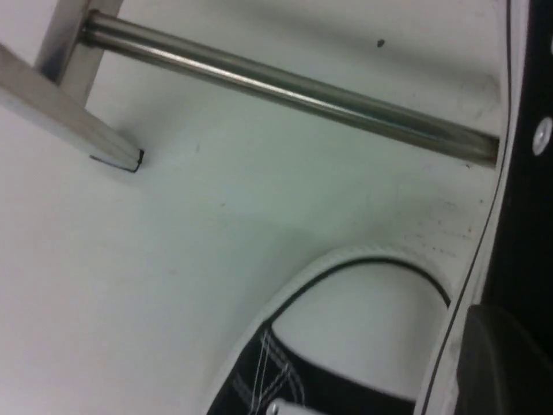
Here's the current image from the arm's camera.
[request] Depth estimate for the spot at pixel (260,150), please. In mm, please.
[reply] Approximately 248 millimetres.
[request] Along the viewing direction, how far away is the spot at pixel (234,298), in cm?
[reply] Approximately 24.0 centimetres.
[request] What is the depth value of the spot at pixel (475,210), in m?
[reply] Approximately 0.246 metres.
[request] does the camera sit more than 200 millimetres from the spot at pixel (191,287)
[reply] Yes.
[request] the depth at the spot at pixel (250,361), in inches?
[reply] Approximately 7.9 inches.
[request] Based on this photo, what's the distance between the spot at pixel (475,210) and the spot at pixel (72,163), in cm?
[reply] Approximately 19.0 centimetres.
